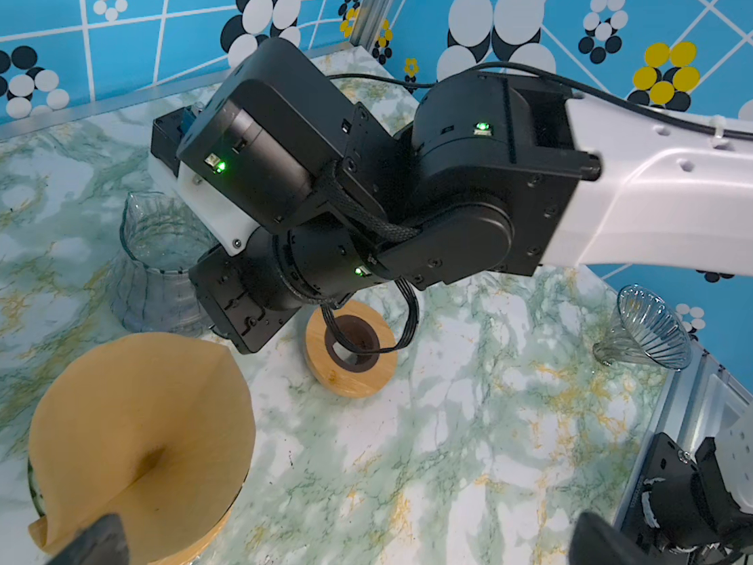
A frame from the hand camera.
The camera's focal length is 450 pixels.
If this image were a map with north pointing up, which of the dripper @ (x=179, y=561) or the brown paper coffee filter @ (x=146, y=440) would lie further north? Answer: The brown paper coffee filter.
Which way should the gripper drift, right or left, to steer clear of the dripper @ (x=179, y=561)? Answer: Right.
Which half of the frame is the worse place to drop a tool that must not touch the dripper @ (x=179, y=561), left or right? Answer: Left.
